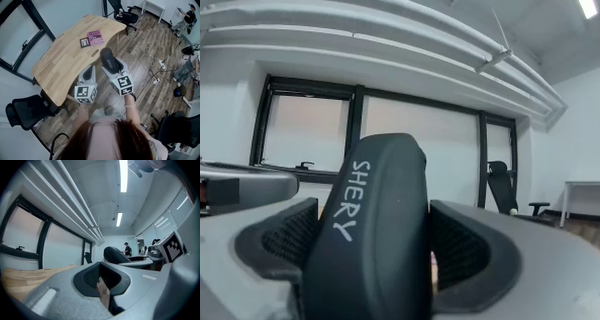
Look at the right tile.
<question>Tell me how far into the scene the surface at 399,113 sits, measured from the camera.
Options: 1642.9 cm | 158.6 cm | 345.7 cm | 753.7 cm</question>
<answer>158.6 cm</answer>
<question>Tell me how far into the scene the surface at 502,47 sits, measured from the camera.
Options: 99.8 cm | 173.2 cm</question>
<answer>99.8 cm</answer>
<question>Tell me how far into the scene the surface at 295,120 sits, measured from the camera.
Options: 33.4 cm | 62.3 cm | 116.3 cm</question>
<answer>116.3 cm</answer>
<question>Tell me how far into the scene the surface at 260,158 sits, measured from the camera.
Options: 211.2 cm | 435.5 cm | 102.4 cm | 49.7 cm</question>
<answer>102.4 cm</answer>
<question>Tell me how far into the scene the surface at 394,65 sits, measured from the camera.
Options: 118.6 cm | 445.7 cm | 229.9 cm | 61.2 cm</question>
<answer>118.6 cm</answer>
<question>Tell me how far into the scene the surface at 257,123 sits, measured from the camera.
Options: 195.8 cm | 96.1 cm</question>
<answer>96.1 cm</answer>
